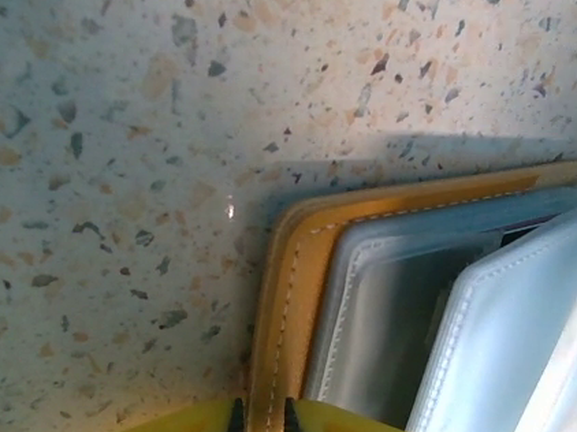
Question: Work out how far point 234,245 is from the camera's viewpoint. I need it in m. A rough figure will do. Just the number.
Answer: 0.08

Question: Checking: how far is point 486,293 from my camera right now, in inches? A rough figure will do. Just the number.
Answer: 3

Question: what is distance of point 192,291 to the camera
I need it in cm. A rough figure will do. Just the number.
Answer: 8

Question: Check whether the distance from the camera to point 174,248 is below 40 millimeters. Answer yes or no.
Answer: No.

